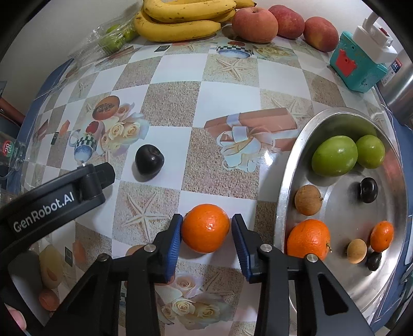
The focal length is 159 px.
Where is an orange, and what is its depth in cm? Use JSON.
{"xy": [205, 227], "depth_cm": 9.6}
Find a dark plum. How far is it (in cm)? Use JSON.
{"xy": [150, 160], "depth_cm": 12.5}
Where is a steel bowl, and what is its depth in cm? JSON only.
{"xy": [288, 165], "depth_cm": 9.9}
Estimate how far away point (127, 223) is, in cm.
13.4
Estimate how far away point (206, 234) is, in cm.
9.6
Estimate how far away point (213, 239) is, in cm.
9.7
